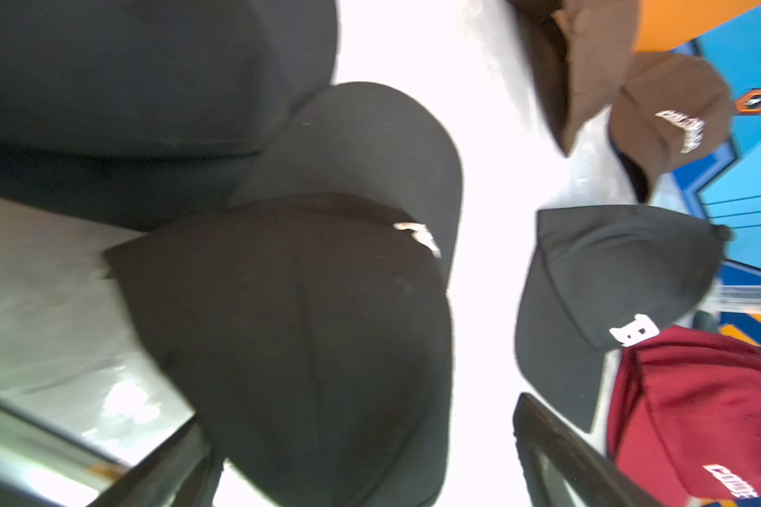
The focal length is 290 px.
Question: In the camera view, which side of the red cap at <700, 417>, left or right, faces away from the gripper?
Answer: Right

Question: Is the red cap at <700, 417> closer to the left or right edge of the photo?
Answer: Right

Question: From the camera's perspective, should a hand pushing the black cap at <623, 269> sideways away from the gripper start on its left or right side?
Answer: Left

Question: If a conveyor moved the black cap at <623, 269> sideways until it reached the gripper, would it carry the black cap at <623, 269> right or left in the camera image?
Answer: Left

Question: Cropping away the lower part of the picture bit by bit, which of the black cap at <623, 269> or the red cap at <700, 417> is the last to remain?
Answer: The black cap

